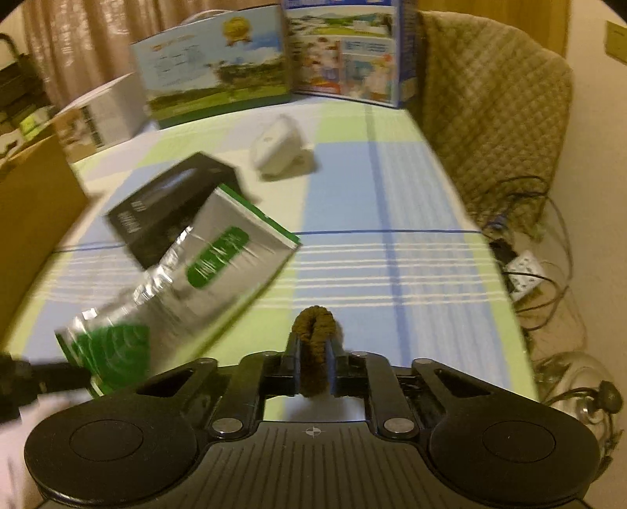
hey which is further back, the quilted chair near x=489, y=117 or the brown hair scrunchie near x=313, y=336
the quilted chair
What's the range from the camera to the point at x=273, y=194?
It's 29.9 cm away.
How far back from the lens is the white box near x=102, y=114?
42.3 cm from the camera.
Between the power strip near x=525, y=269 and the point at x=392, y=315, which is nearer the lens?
It's the point at x=392, y=315.
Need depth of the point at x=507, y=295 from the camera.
It's 19.5 cm away.
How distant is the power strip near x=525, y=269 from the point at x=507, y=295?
Straight line: 40.8 cm.
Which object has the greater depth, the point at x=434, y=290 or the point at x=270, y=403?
The point at x=434, y=290 sits farther back.
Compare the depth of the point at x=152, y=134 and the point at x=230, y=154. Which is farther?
The point at x=152, y=134 sits farther back.
